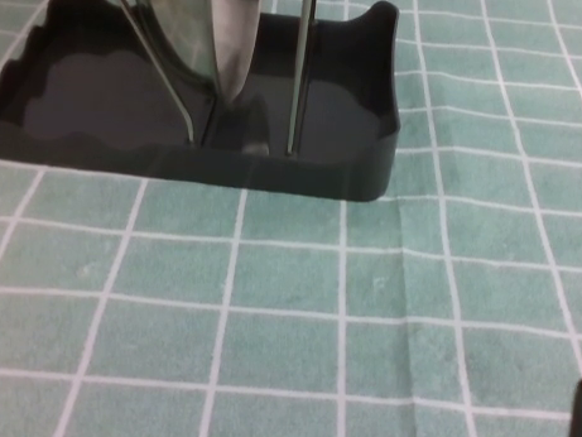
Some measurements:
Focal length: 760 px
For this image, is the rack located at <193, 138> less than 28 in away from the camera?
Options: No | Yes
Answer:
Yes
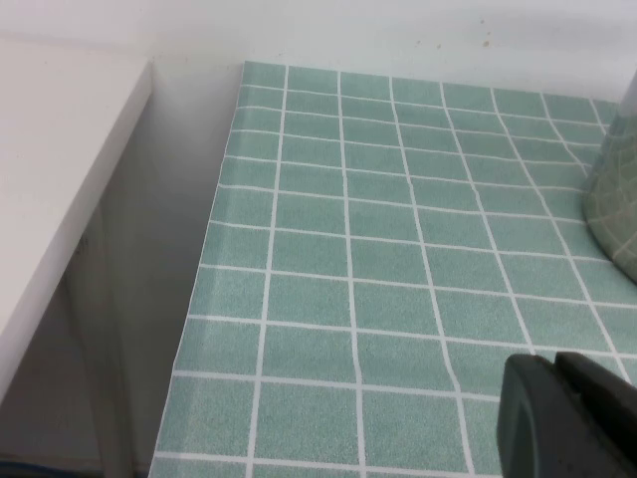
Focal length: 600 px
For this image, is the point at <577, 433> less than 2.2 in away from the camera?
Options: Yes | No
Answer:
No
